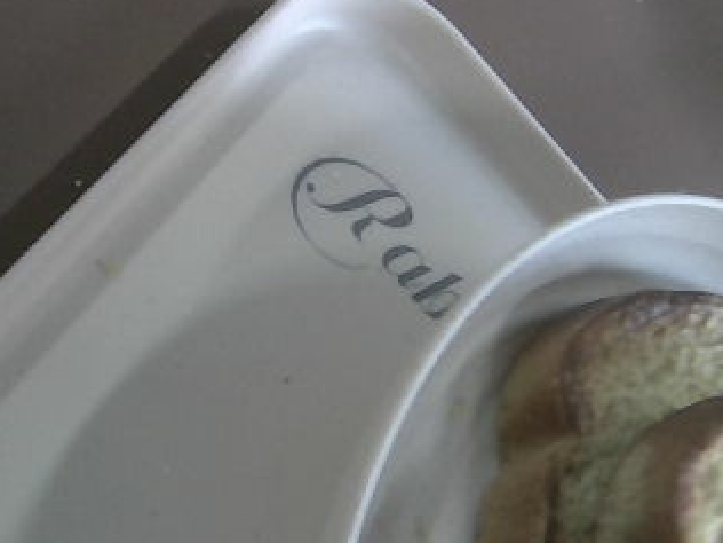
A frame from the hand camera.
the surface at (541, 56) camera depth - 28.3 centimetres.
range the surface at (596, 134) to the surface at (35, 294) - 16.7 centimetres.
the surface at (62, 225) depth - 17.8 centimetres.
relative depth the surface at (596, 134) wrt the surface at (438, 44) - 4.4 centimetres.
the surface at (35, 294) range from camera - 17.3 centimetres.
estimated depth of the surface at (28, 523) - 17.0 centimetres.
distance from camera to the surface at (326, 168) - 22.7 centimetres.
